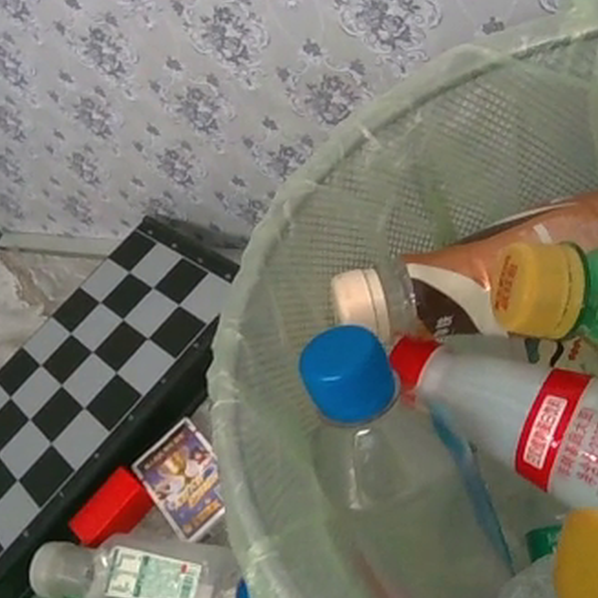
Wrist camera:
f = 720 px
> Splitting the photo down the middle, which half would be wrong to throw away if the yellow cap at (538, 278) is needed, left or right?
right
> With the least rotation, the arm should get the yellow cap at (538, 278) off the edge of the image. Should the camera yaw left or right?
left
